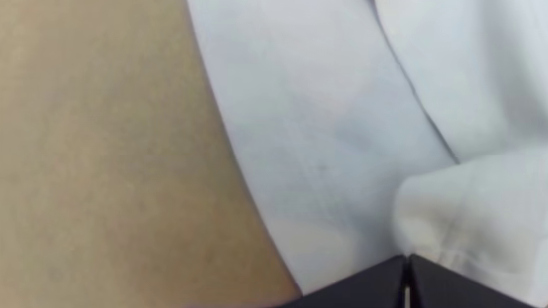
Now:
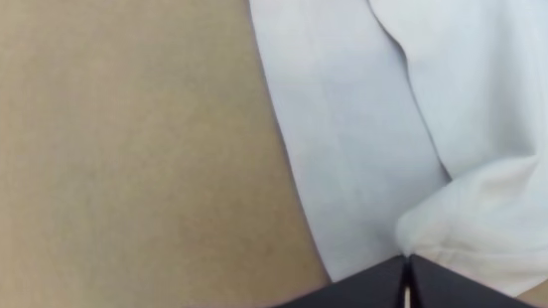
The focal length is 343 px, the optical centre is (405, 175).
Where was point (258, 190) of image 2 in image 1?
[190, 175]
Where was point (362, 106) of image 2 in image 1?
[319, 55]
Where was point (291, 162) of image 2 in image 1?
[229, 134]
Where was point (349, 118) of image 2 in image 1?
[303, 71]
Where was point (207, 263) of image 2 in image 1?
[140, 274]
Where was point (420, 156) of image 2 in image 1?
[399, 114]
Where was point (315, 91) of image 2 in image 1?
[256, 42]
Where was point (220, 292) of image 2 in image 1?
out of view
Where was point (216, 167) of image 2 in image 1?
[139, 151]
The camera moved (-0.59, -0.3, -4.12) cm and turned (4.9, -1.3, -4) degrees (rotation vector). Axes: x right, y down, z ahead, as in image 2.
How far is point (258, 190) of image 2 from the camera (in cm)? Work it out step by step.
In image 1: (190, 175)
Lens distortion: too large to triangulate
Depth by eye ~ 14.5 cm
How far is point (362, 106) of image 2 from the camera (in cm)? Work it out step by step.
In image 1: (319, 55)
Lens distortion: too large to triangulate
Depth by eye ~ 16.9 cm
